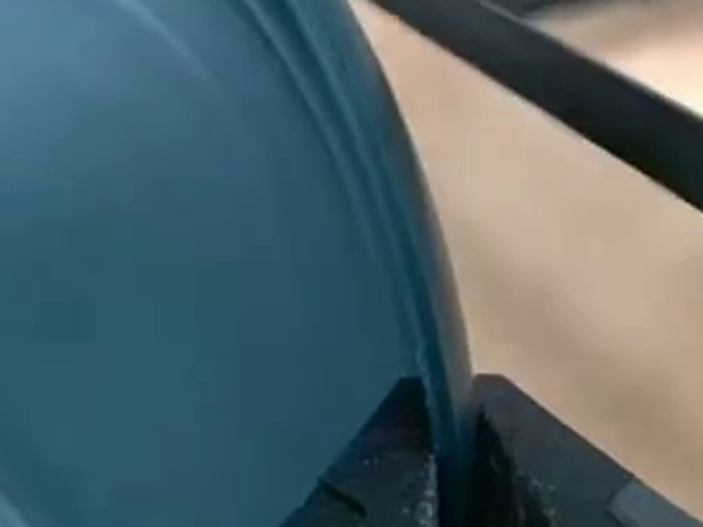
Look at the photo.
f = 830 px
**Tell me the distance from the viewpoint to the spot at (x=699, y=126).
A: 11.3 cm
B: 8.0 cm**
A

**Is the spot at (x=382, y=392) less than 20 cm out from the lens?
A: No
B: Yes**
B

**Let me know the depth of the spot at (x=630, y=420).
A: 6.4 cm
B: 9.7 cm
C: 14.7 cm**
C

**What's the spatial distance between the spot at (x=123, y=262) and the spot at (x=382, y=392)?
A: 2.8 cm
B: 5.3 cm**
B

**Okay, the spot at (x=123, y=262) versus the spot at (x=691, y=19): which one's closer to the camera?
A: the spot at (x=123, y=262)
B: the spot at (x=691, y=19)**
A

**From the camera, how far is the spot at (x=24, y=321)?
A: 10.2 cm
B: 6.6 cm
C: 15.8 cm
D: 24.5 cm**
C

